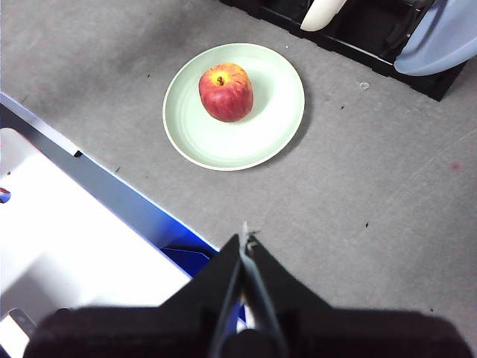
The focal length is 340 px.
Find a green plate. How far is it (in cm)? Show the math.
Location: (265, 126)
Edge pixels: (162, 107), (304, 107)
Apparent size = 304 - 162 = 142 px
True size: about 19.8 cm
Depth = focal length * true size / apparent size = 340 * 19.8 / 142 = 47.4 cm
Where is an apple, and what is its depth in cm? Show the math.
Location: (226, 92)
Edge pixels: (220, 63), (232, 122)
Apparent size = sqrt((232 - 220)^2 + (122 - 63)^2) = 60 px
True size: about 7.6 cm
Depth = focal length * true size / apparent size = 340 * 7.6 / 60 = 43.1 cm
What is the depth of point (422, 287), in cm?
38.3
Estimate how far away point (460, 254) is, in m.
0.388
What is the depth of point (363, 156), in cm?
44.1
